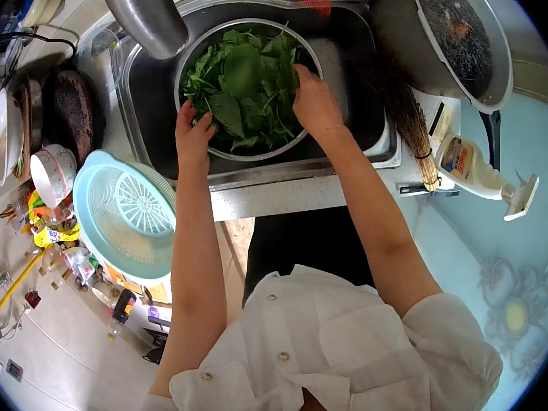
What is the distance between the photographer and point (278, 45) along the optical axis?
1.064 ft

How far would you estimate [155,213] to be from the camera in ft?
1.512

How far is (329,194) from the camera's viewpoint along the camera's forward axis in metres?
0.427

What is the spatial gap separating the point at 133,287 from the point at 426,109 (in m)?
1.090

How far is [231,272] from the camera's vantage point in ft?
4.344

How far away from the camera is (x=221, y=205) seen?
0.448m

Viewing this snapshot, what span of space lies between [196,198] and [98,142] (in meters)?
0.356

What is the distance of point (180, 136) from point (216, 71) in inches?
6.79

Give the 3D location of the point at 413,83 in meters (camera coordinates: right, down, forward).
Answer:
(0.237, -0.200, 0.248)

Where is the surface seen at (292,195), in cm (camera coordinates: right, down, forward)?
(3.8, -2.0, 43.3)

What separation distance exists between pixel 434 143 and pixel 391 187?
0.484ft

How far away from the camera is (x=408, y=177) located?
39.2cm

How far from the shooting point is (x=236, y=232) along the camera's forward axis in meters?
1.409

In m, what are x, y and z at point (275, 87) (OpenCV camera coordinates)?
(0.006, -0.219, 0.349)

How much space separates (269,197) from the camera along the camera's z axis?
1.433ft

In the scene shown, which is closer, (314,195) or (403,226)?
(403,226)

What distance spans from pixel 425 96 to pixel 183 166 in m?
0.481

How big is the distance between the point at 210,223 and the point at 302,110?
0.221 m

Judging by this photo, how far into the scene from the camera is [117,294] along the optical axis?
0.690 metres
